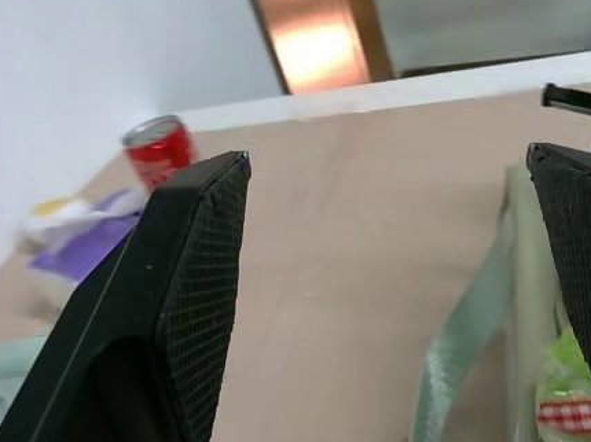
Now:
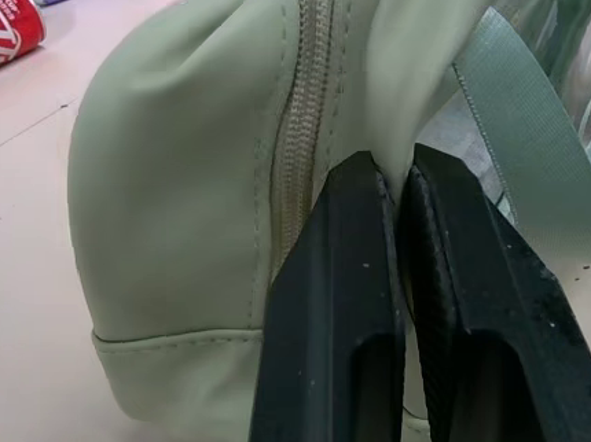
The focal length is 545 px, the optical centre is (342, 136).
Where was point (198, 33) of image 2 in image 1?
out of view
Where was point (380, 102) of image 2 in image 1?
out of view
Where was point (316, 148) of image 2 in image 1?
out of view
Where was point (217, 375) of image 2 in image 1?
out of view
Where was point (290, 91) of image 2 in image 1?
out of view
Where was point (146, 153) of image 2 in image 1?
out of view
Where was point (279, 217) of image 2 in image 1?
out of view
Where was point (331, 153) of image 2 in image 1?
out of view
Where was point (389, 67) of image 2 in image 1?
out of view
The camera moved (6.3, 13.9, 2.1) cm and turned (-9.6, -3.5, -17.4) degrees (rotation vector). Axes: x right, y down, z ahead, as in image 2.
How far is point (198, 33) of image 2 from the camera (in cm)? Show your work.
Same point in image 1: out of view, so can't triangulate
Depth by eye ≈ 10.3 cm
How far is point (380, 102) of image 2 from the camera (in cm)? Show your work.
Same point in image 1: out of view, so can't triangulate
Depth by eye ≈ 9.6 cm
